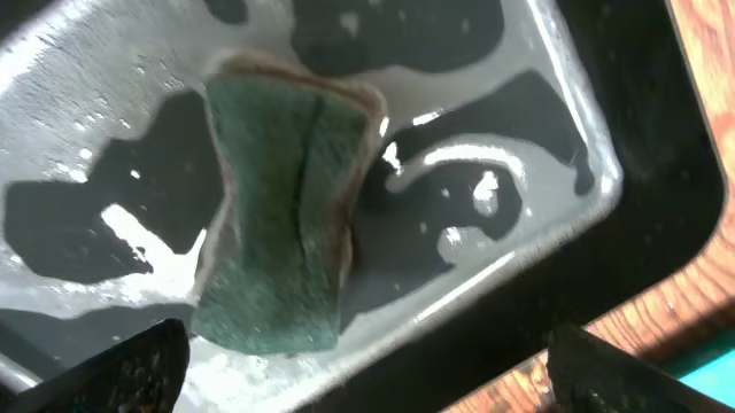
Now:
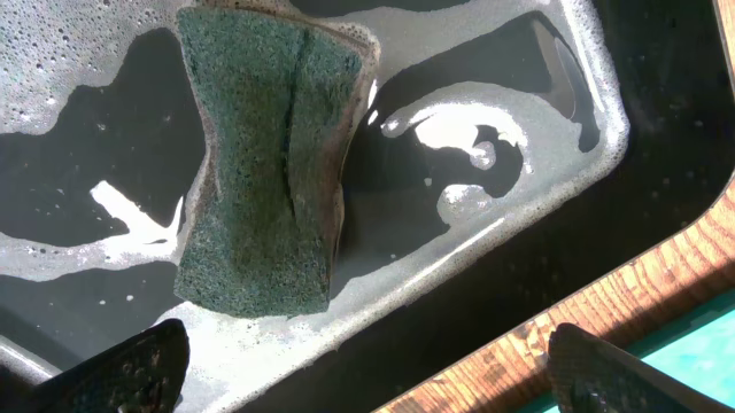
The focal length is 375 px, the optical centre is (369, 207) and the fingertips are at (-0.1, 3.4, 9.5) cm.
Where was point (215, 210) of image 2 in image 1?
[233, 254]
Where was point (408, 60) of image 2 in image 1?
[414, 114]
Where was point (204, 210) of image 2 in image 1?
[223, 253]
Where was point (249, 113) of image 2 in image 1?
[266, 168]
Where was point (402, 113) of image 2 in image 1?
[408, 161]
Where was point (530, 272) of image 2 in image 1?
[530, 311]
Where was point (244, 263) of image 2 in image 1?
[257, 303]
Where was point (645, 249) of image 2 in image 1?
[646, 286]
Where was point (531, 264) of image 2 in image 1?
[531, 303]
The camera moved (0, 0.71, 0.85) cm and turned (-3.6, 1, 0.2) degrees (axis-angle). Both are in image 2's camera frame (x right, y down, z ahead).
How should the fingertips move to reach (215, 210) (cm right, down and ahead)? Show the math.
In image 1: (233, 254)
Lens distortion: small
Corrected for the turn = (233, 254) rotated by (3.6, -1, -0.2) degrees = (227, 231)
Parallax in y = 231 - 210 = 21 px
Pixels from centre = 231 - 207 = 24 px
Depth = (focal length · move down - pixels from centre · move ahead) / parallax = (375 · 0.71 - 24 · 0.85) / 21 = (266.25 - 20.4) / 21 = 245.85 / 21 = 11.7 cm
Right of the camera = (x - centre x) · depth / focal length = (215 - 369) · 11.7 / 375 = -4.8 cm
Down from the camera = (y - centre y) · depth / focal length = (210 - 207) · 11.7 / 375 = 0.1 cm
Offset = (right, down, depth) - fingertips = (-4.8, 0.1, 11.7) - (-0.1, 3.4, 9.5) = (-4.7, -3.3, 2.2) cm
Is that point where the fingertips would close? no
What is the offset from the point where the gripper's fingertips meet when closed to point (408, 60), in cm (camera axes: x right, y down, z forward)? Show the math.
In image 1: (414, 114)
Lens distortion: small
Corrected for the turn = (414, 114) rotated by (3.6, -1, -0.2) degrees = (408, 89)
Parallax in y = 89 - 60 = 29 px
Pixels from centre = 89 - 207 = -118 px
Depth = (focal length · move down - pixels from centre · move ahead) / parallax = (375 · 0.71 - (-118) · 0.85) / 29 = (266.25 - (-100.3)) / 29 = 366.55 / 29 = 12.6 cm
Right of the camera = (x - centre x) · depth / focal length = (408 - 369) · 12.6 / 375 = 1.3 cm
Down from the camera = (y - centre y) · depth / focal length = (60 - 207) · 12.6 / 375 = -4.9 cm
Offset = (right, down, depth) - fingertips = (1.3, -4.9, 12.6) - (-0.1, 3.4, 9.5) = (1.4, -8.3, 3.1) cm
Is that point where the fingertips would close? no
